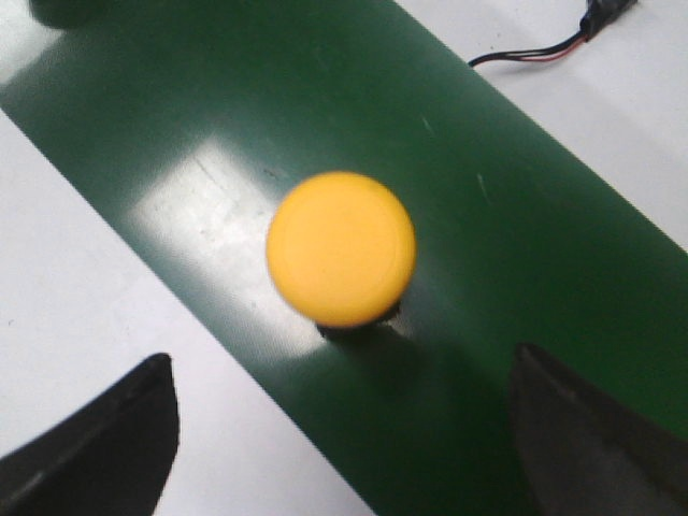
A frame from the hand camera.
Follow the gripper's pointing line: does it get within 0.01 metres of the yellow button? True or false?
False

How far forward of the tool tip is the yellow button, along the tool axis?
Roughly 0.006 metres

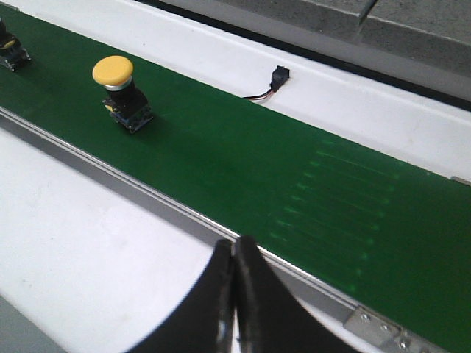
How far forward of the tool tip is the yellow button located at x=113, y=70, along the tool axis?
Roughly 0.252 metres

